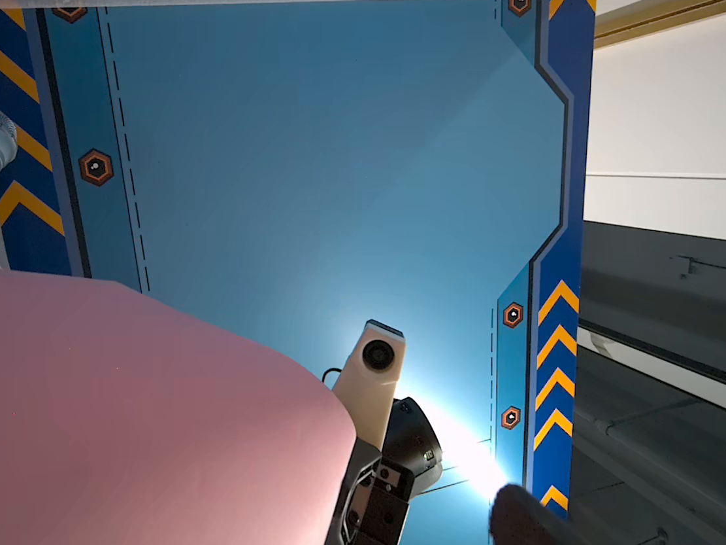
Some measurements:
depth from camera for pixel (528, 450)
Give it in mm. 959
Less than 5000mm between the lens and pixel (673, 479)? yes
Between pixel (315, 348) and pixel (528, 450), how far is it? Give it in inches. 20.1
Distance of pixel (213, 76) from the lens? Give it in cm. 58.4
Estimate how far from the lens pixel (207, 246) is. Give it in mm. 626
